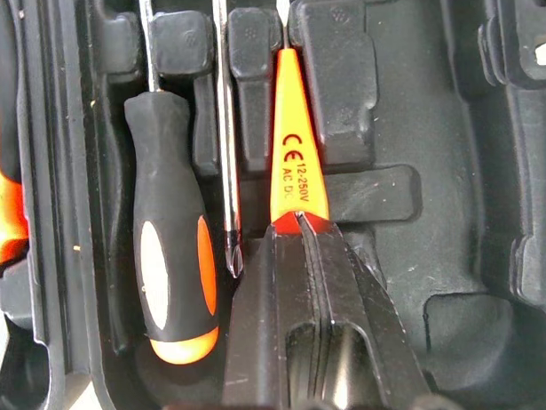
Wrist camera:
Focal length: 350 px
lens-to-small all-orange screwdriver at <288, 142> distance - 103 millimeters.
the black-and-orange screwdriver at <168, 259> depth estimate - 101 millimeters.
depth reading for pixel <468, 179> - 115 millimeters.
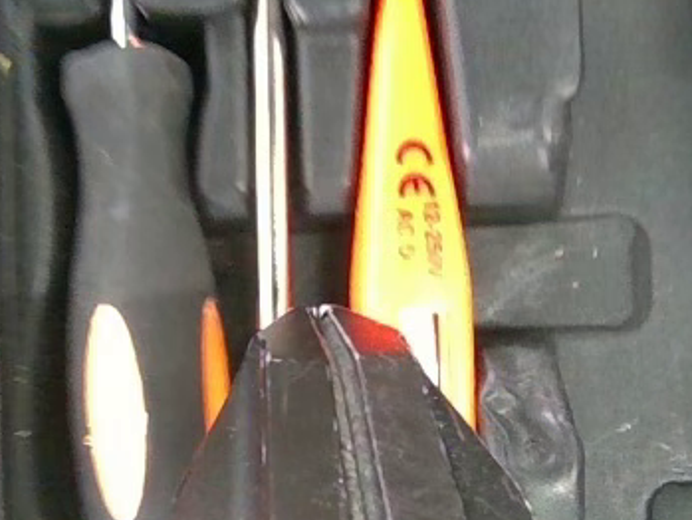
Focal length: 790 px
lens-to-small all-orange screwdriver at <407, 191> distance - 117 millimeters.
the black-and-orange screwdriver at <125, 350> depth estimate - 109 millimeters.
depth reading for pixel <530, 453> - 115 millimeters.
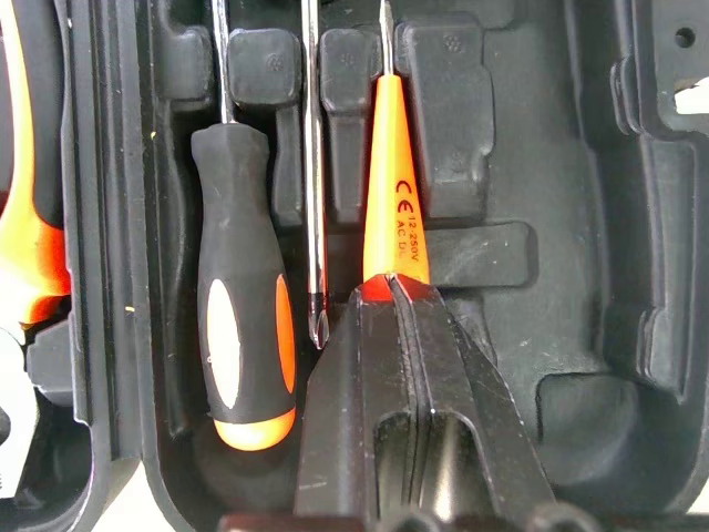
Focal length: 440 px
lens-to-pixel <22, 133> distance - 105 millimeters.
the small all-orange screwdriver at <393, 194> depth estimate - 107 millimeters.
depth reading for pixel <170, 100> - 109 millimeters.
